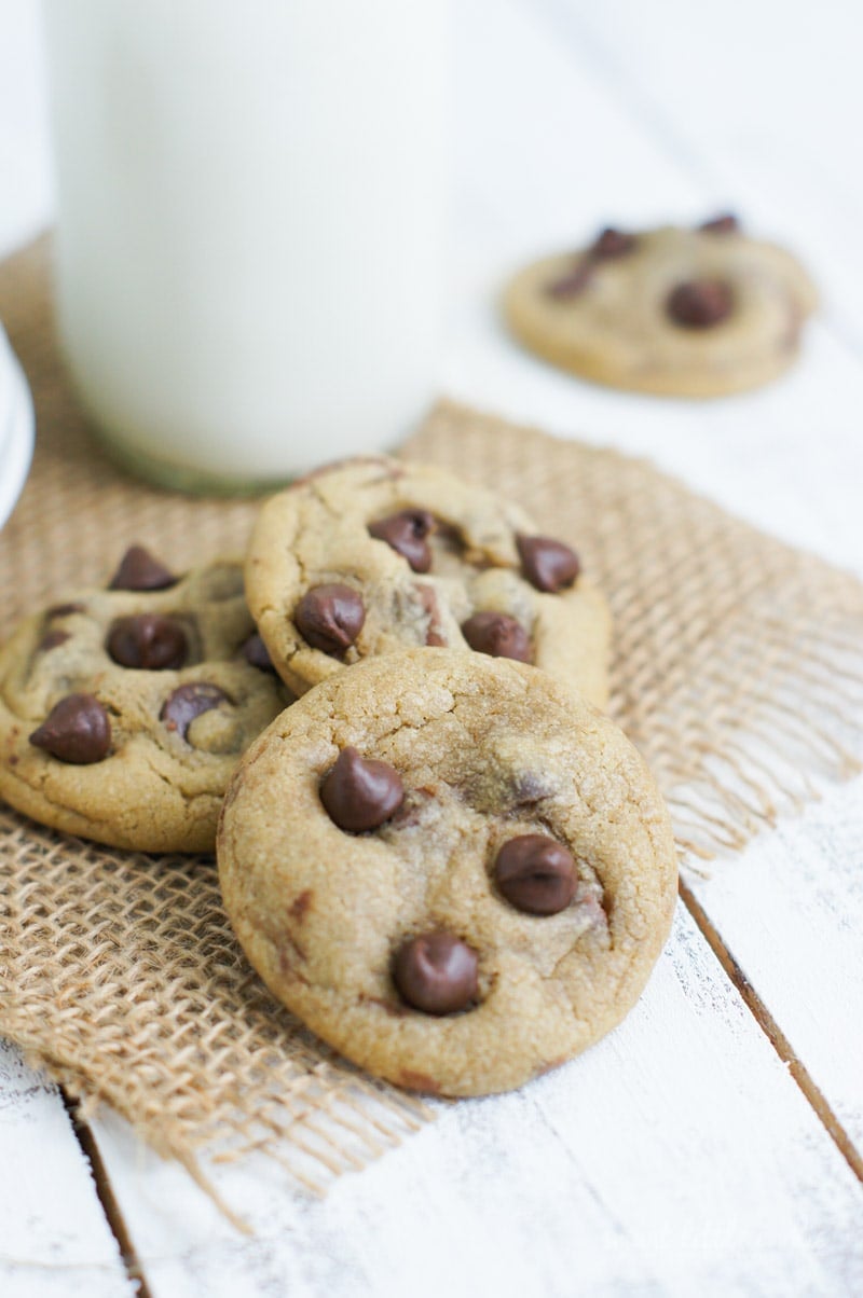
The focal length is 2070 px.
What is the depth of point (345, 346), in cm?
40.6
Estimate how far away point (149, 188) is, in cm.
38.0
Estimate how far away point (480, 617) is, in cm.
34.2
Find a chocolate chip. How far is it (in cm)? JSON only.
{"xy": [436, 972], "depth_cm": 28.7}
